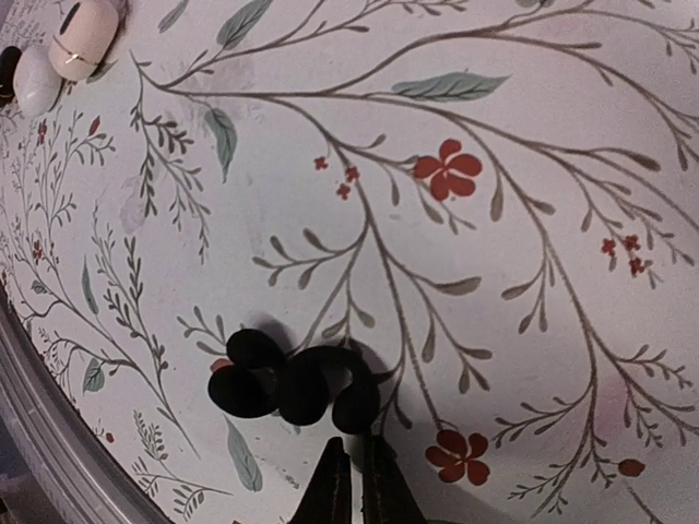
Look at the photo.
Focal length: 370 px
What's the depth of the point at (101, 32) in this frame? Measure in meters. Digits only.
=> 0.126
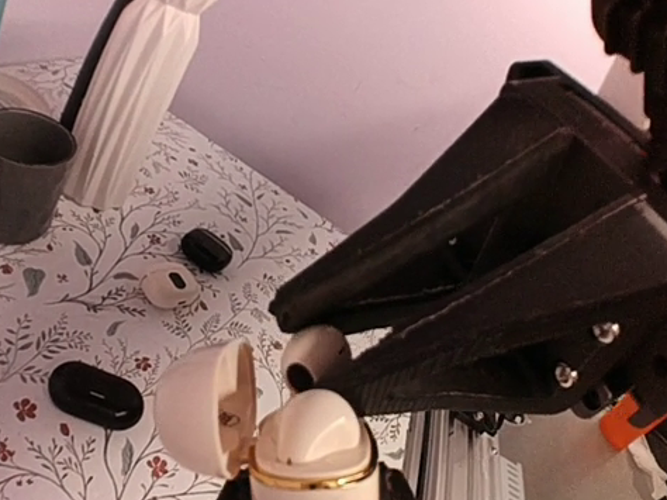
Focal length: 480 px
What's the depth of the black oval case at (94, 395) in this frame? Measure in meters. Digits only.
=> 0.272
